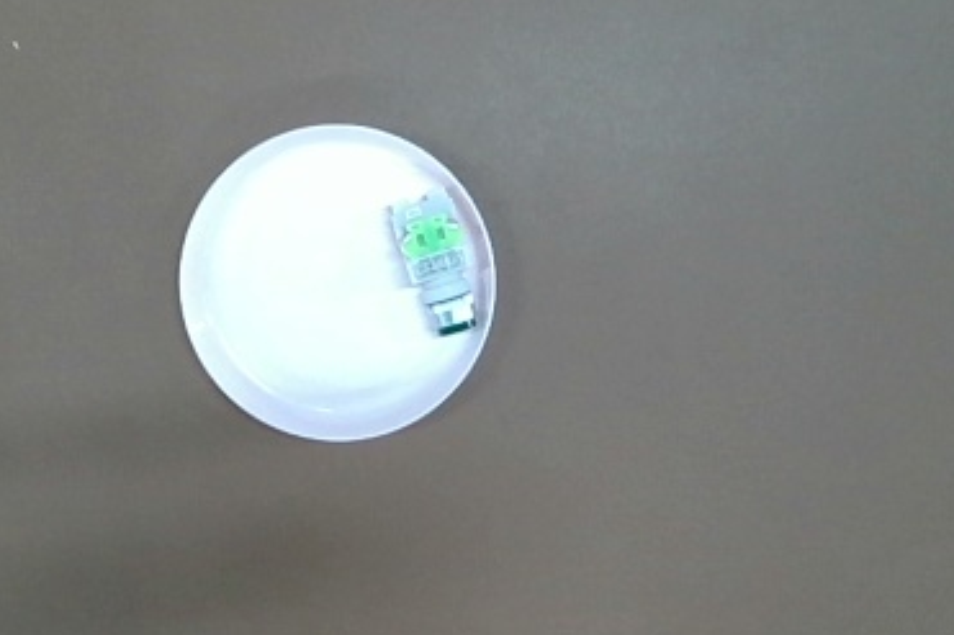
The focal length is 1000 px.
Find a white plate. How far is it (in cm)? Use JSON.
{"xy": [276, 296], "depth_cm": 59.6}
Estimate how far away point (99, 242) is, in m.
0.60
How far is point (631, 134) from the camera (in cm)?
58.2
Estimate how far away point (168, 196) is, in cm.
59.2
